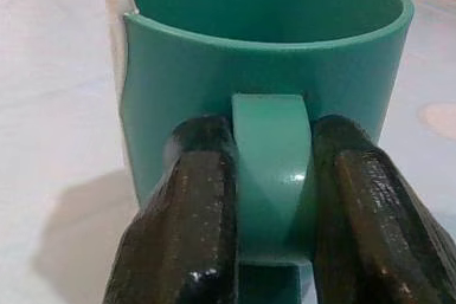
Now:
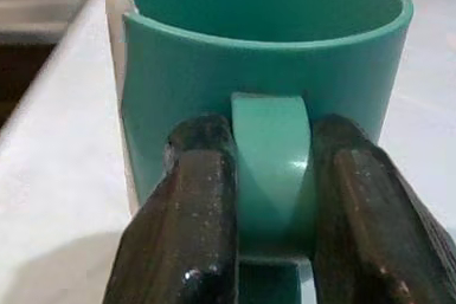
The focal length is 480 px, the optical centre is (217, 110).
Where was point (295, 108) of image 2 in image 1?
moved
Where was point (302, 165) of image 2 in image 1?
moved
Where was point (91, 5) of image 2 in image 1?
out of view
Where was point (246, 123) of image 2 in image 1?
moved
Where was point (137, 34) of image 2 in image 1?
on the gripper
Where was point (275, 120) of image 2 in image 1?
moved
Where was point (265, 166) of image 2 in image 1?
moved
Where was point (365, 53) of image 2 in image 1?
on the gripper
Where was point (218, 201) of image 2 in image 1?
on the gripper
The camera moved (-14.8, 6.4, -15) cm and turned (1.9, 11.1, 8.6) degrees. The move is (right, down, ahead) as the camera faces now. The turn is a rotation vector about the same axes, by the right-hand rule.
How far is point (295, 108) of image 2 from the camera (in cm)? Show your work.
Same point in image 1: it moved, so can't triangulate
Depth by eye ≈ 9.3 cm
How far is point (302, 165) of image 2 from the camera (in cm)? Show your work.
Same point in image 1: it moved, so can't triangulate
Depth by eye ≈ 8.2 cm
